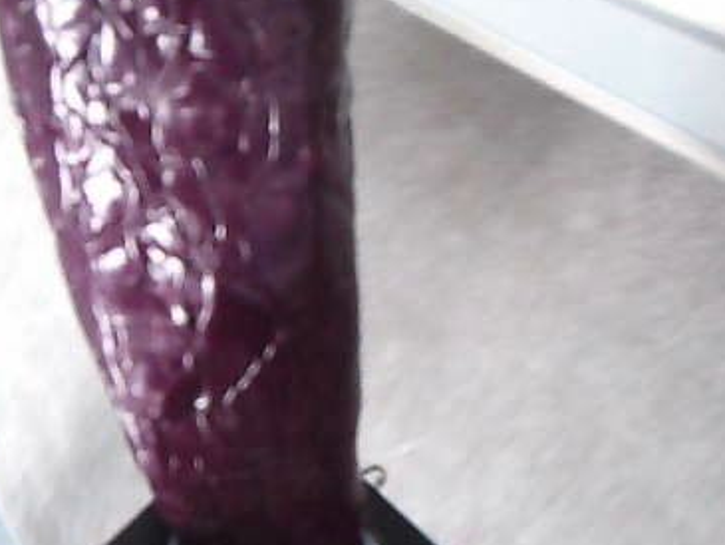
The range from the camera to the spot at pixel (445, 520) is 0.24 m.
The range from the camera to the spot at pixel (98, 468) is 0.34 m.
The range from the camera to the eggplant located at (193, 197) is 0.09 m.
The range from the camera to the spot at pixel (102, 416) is 0.34 m.
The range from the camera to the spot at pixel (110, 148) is 0.09 m.
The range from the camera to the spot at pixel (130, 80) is 0.08 m.
